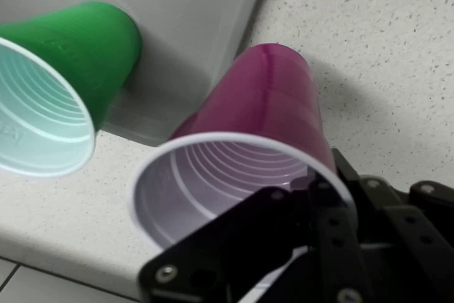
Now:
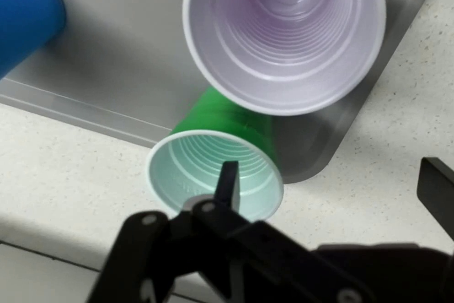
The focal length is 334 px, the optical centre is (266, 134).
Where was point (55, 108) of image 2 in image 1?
out of view
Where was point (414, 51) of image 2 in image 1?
out of view
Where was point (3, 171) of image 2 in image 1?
out of view
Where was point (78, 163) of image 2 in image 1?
out of view
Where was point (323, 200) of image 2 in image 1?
hidden
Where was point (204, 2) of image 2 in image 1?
out of view
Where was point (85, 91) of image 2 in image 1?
out of view
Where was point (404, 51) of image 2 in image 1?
out of view
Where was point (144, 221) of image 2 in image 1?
on the gripper
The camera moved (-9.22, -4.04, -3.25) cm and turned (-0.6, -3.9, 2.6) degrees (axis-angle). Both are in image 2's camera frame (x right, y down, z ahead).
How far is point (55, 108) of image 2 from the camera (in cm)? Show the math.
Same point in image 1: out of view, so can't triangulate
Depth ≈ 33.5 cm
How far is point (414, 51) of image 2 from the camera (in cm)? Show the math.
Same point in image 1: out of view, so can't triangulate
Depth ≈ 27.8 cm
